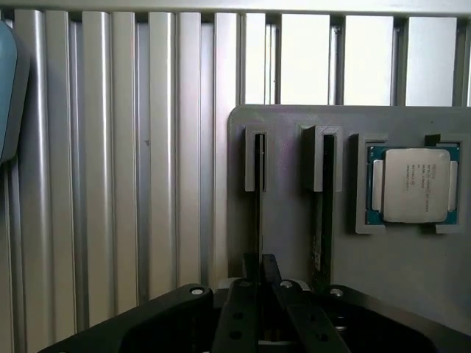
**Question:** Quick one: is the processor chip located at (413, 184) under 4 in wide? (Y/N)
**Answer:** Y.

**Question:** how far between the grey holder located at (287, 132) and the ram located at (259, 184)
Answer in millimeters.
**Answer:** Approx. 41 mm.

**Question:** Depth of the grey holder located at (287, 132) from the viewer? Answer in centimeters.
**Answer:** Approx. 17 cm.

